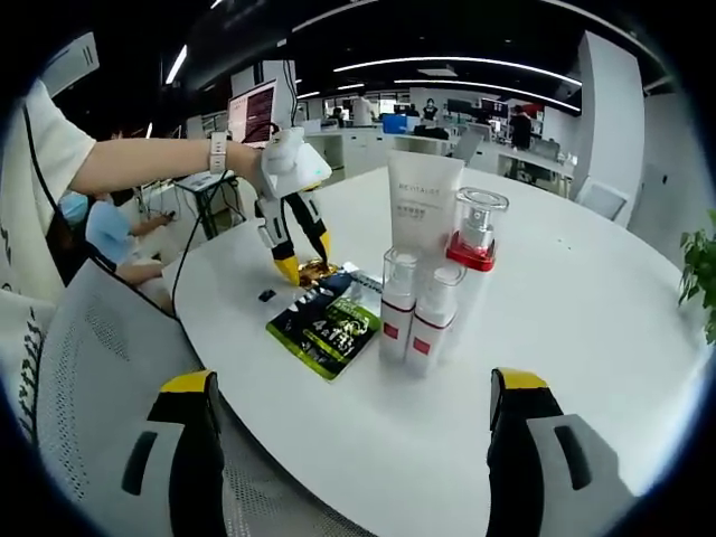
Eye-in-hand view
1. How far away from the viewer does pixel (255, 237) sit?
0.470 metres.
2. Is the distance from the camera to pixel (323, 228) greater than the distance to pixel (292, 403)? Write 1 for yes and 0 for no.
1
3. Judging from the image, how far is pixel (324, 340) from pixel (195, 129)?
5.426 metres.
